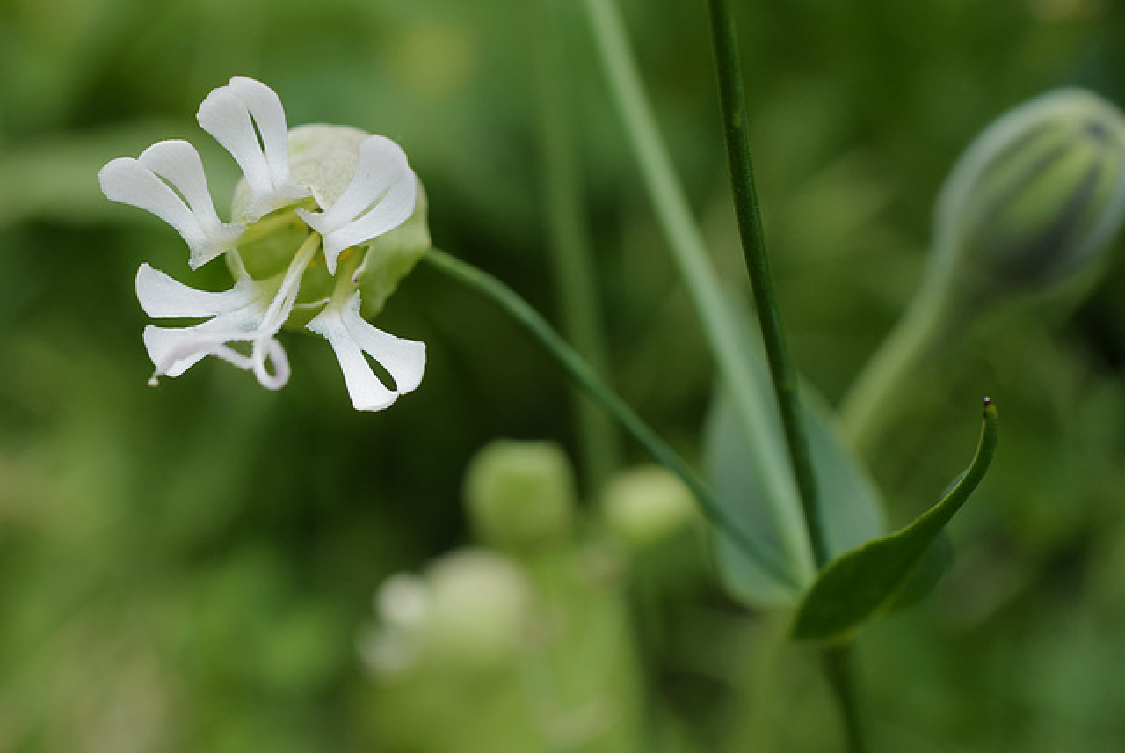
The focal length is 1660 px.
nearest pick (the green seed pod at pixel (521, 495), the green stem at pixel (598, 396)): The green stem.
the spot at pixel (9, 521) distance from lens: 7 inches.
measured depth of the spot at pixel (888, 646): 6 inches.
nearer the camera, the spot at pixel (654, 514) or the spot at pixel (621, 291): The spot at pixel (654, 514).
